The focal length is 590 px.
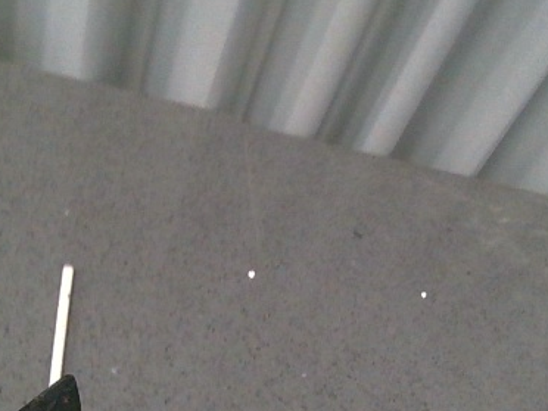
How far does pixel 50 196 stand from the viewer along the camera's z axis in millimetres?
453

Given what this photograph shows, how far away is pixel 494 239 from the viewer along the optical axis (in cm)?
63.3

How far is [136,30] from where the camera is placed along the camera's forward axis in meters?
0.606

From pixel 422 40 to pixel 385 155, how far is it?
0.477 ft

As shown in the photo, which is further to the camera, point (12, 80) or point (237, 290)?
point (12, 80)

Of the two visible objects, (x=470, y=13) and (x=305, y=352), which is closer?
(x=305, y=352)

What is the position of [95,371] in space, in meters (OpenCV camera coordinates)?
(-0.110, 0.102, 0.349)

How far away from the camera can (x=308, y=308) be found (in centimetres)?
45.3

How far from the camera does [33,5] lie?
0.587 metres

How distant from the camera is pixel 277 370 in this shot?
0.397 metres

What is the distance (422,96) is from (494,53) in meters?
0.087

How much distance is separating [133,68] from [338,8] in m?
0.221

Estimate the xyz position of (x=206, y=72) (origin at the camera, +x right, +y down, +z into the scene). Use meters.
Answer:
(-0.069, -0.136, 0.619)

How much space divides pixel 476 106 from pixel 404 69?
10.7 centimetres

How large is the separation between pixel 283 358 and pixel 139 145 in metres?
0.250

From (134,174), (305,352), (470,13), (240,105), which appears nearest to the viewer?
(305,352)

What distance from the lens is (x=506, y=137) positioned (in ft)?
2.394

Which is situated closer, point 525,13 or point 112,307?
point 112,307

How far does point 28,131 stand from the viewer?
50.4cm

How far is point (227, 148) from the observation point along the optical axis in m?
0.594

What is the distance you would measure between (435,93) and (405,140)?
68 millimetres

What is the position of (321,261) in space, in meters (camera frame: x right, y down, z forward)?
(0.041, 0.049, 0.504)

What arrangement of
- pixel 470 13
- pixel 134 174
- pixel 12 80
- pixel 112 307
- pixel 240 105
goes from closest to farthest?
pixel 112 307, pixel 134 174, pixel 12 80, pixel 470 13, pixel 240 105
